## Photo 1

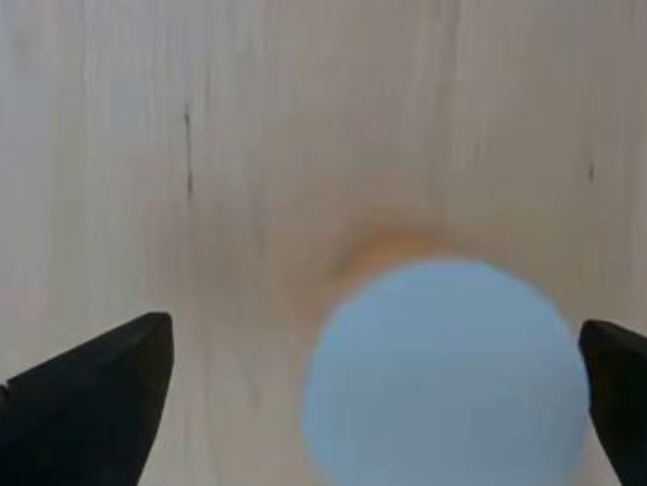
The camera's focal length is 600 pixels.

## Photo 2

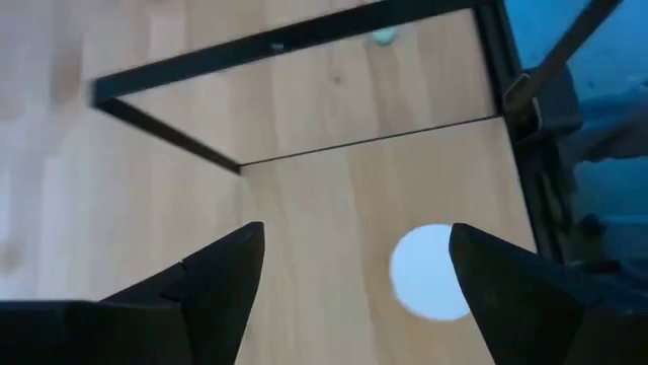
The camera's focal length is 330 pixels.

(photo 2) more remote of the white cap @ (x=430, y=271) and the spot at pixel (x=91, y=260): spot at pixel (x=91, y=260)
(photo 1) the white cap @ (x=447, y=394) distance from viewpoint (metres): 0.089
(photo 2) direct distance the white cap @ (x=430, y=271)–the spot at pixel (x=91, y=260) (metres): 0.346
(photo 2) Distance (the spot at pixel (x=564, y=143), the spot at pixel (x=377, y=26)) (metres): 0.179
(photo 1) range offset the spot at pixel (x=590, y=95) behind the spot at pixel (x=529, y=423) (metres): 0.059
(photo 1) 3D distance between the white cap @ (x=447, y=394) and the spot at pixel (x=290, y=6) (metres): 0.103
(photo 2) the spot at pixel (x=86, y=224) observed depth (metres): 0.345
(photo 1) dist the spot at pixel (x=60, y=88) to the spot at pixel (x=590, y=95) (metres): 0.133
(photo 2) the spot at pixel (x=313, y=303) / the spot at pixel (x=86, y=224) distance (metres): 0.274
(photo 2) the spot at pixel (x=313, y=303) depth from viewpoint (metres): 0.232
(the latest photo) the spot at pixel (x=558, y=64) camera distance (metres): 0.149
